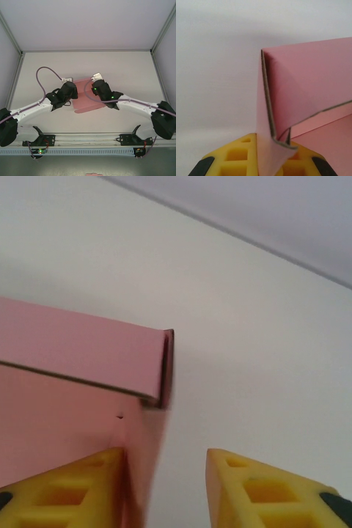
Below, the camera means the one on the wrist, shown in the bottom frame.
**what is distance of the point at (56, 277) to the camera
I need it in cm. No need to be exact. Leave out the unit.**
31

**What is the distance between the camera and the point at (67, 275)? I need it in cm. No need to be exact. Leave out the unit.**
32

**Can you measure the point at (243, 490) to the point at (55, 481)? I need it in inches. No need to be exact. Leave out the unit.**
2

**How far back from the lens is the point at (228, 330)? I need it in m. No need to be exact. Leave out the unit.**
0.34

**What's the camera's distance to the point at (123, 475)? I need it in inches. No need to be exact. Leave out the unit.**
3

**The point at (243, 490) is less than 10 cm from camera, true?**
yes

